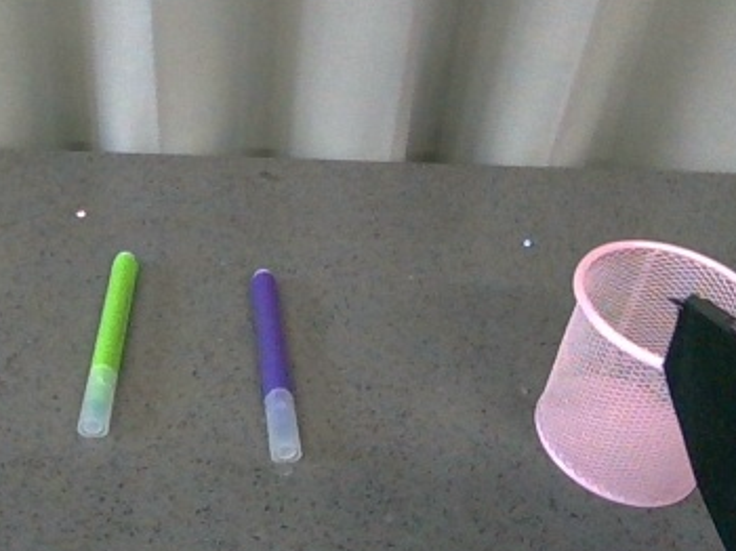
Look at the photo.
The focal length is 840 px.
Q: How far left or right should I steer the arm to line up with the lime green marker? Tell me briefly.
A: Something like 8.3cm left.
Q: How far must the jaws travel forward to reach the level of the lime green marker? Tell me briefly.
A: 23.0cm from the fingertips.
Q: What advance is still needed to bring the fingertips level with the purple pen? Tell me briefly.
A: The purple pen: 22.2cm.
